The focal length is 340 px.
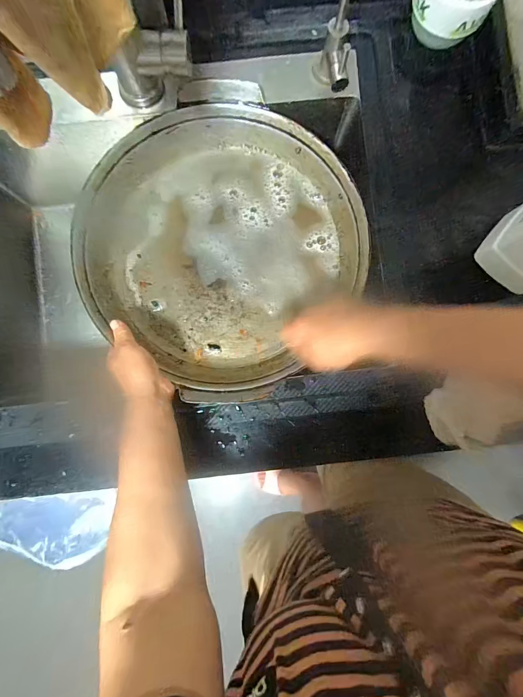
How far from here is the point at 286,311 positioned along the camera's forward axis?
459 millimetres

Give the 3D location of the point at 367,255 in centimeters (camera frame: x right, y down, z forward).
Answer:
(13.1, -11.5, 42.1)

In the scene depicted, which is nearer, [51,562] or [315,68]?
[315,68]

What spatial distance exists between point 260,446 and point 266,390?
0.079 metres

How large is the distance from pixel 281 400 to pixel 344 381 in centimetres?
8.0

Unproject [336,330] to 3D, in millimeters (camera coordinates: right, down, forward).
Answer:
(80, -19, 363)

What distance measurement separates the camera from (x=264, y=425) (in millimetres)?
420

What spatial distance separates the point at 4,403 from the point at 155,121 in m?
0.470

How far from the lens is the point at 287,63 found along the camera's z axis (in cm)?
42.9

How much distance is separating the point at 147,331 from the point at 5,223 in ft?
1.093

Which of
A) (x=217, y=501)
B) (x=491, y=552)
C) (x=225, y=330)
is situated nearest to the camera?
(x=491, y=552)

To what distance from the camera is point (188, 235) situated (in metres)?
0.464

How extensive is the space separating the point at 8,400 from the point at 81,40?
52.2cm

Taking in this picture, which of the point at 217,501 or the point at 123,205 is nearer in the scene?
the point at 123,205

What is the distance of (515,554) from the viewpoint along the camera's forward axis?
0.710 feet

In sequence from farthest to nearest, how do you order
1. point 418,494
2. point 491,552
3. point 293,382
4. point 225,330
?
point 418,494
point 225,330
point 293,382
point 491,552

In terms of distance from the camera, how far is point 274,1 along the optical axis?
1.442 ft

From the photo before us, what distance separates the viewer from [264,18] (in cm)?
45.4

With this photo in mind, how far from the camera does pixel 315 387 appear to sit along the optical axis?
0.419 meters

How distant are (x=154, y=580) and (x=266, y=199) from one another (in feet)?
1.455

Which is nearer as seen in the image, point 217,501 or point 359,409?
point 359,409

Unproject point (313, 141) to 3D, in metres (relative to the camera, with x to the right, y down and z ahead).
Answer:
(0.066, -0.262, 0.432)

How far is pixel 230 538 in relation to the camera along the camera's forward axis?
1059mm
